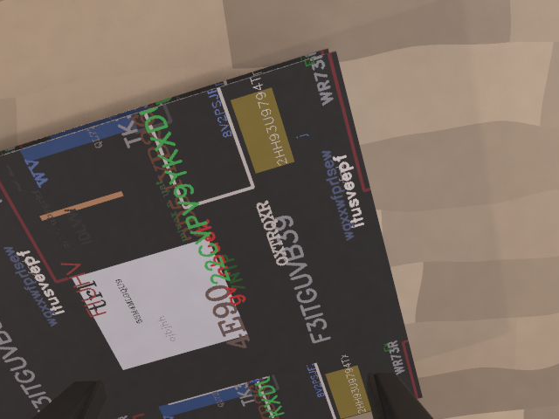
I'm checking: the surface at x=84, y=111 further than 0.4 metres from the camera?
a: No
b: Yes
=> a
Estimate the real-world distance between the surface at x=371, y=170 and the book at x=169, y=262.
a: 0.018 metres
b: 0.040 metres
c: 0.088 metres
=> c
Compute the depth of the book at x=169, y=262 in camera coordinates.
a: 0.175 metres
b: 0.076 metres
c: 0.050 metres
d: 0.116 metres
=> a
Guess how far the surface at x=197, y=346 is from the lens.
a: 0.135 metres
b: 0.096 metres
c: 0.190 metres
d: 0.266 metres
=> c
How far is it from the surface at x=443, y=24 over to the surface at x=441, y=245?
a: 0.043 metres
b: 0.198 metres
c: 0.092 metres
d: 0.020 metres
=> c
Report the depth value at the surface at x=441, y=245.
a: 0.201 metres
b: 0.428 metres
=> a
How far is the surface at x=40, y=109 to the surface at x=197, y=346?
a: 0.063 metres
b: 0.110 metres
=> b
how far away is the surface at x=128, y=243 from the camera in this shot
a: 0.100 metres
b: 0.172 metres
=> b
